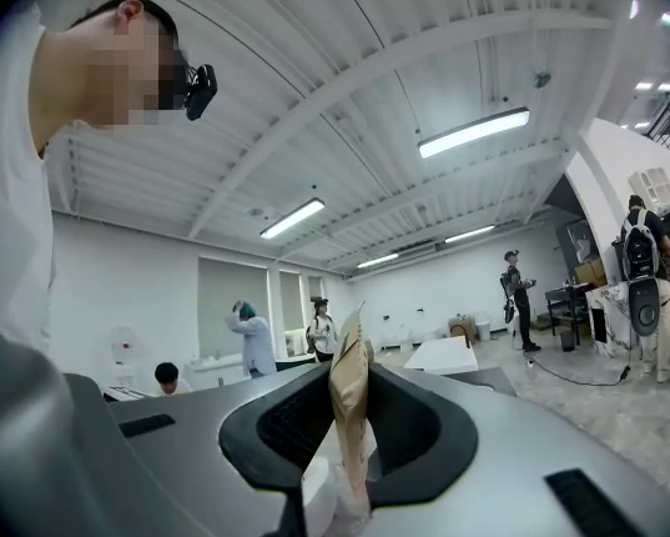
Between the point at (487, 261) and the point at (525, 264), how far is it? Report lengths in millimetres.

approx. 964 millimetres

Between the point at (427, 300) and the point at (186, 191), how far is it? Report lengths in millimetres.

approx. 5326 millimetres

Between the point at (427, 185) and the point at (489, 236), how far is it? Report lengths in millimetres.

approx. 2739 millimetres

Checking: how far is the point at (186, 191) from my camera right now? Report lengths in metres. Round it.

approx. 1.97 metres

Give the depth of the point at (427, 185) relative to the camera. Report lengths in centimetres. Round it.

approx. 243 centimetres

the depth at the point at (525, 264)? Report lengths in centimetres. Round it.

approx. 320 centimetres

